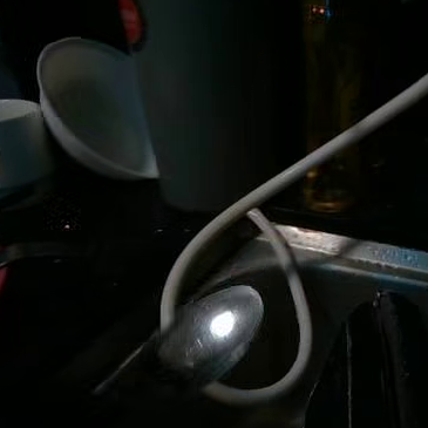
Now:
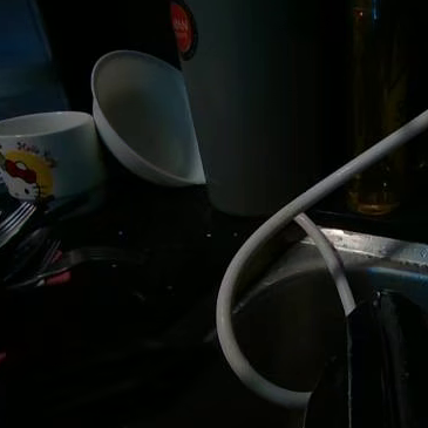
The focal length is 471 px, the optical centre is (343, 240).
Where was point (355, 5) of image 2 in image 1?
[308, 2]
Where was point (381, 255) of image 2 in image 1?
[334, 252]
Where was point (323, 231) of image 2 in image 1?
[277, 228]
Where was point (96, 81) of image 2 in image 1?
[43, 69]
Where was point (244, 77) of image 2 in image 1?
[195, 72]
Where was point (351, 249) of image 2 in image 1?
[305, 246]
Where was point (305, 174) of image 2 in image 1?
[259, 170]
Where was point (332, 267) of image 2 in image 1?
[285, 264]
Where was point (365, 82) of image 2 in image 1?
[318, 80]
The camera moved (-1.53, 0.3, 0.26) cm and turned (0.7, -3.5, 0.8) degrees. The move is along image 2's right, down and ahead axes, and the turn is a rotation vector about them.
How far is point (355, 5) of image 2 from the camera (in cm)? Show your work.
In image 1: (308, 2)
Lens distortion: small
Without the rotation = (308, 2) rotated by (-0.7, 3.5, -0.8) degrees = (334, 10)
Disparity in x = 334 - 355 = -21 px
Pixels from centre = 334 - 343 = -9 px
Depth = (focal length * move right - pixels from centre * move ahead) / disparity = (471 * (-1.53) - (-9) * 0.26) / (-21) = (-720.63 - (-2.34)) / (-21) = -718.29 / (-21) = 34.2 cm
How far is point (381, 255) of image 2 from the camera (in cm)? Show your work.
In image 1: (334, 252)
Lens distortion: small
Without the rotation = (334, 252) rotated by (-0.7, 3.5, -0.8) degrees = (363, 258)
Disparity in x = 363 - 381 = -18 px
Pixels from centre = 363 - 343 = 20 px
Depth = (focal length * move right - pixels from centre * move ahead) / disparity = (471 * (-1.53) - 20 * 0.26) / (-18) = (-720.63 - 5.2) / (-18) = -725.83 / (-18) = 40.3 cm
